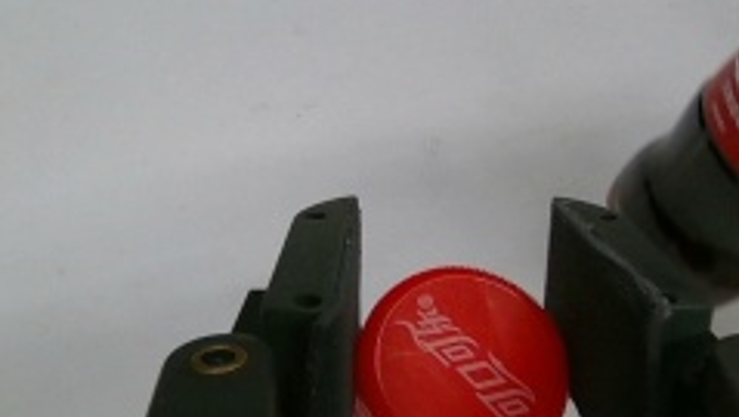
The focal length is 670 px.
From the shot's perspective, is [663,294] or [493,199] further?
[493,199]

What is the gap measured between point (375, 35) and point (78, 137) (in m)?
0.14

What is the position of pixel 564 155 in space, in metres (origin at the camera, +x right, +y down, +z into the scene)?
(0.096, -0.026, 0.327)

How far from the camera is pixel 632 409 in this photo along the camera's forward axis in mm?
78

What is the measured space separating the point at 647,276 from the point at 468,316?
2.4cm

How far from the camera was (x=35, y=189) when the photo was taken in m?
0.23

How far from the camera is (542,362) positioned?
89 millimetres

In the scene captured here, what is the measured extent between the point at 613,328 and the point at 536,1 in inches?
13.03

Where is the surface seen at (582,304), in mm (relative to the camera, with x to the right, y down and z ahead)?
(30, 13, 92)

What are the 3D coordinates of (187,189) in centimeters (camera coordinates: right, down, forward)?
(-6.6, -0.6, 25.2)

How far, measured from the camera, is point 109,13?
27.9 centimetres

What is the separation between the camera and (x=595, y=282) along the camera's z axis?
88 mm

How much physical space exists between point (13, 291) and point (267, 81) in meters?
0.13

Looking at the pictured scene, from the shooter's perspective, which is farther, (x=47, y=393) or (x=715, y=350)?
(x=47, y=393)

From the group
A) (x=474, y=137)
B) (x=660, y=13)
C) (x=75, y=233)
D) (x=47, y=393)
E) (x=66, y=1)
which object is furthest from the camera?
(x=660, y=13)

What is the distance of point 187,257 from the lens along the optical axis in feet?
0.78

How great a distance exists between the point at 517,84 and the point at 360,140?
10.0 centimetres

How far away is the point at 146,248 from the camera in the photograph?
0.24 meters

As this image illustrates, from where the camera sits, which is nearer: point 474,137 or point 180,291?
point 180,291

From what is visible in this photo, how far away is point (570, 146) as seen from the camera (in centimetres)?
33.2

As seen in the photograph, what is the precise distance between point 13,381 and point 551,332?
0.17 metres

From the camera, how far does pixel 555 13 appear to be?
38.0cm

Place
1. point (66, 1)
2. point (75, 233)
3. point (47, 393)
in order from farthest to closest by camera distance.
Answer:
1. point (66, 1)
2. point (75, 233)
3. point (47, 393)
